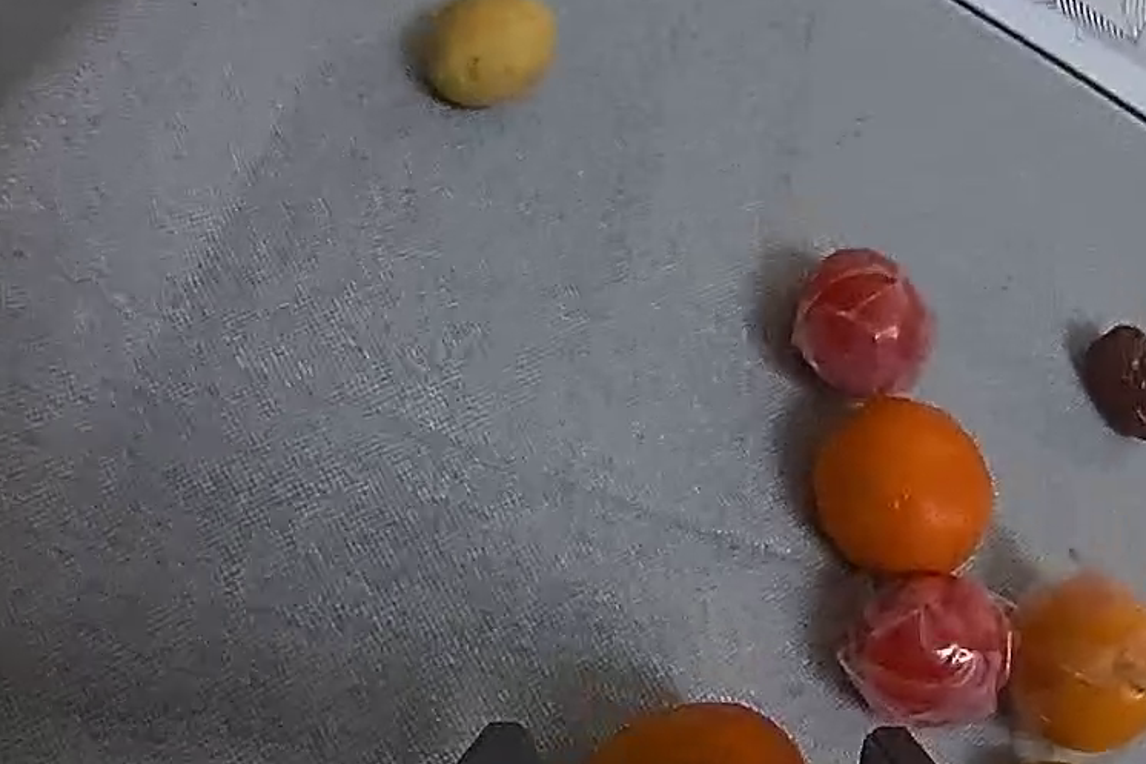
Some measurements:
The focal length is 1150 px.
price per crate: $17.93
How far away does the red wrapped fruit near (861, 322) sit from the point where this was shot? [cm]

23.5 centimeters

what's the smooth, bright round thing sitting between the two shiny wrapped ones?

an orange

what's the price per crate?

$17.93

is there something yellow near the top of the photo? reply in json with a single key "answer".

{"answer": "yes"}

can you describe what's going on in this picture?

several round, fruit-like things are spread over a grey textured surface, mostly towards the right side. there are orange ones, a yellow one, a dark brownish one and a couple of red ones in shiny clear wrap. two dark gripper tips poke in at the bottom edge.

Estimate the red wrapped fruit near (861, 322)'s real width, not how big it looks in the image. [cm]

3.1 centimeters

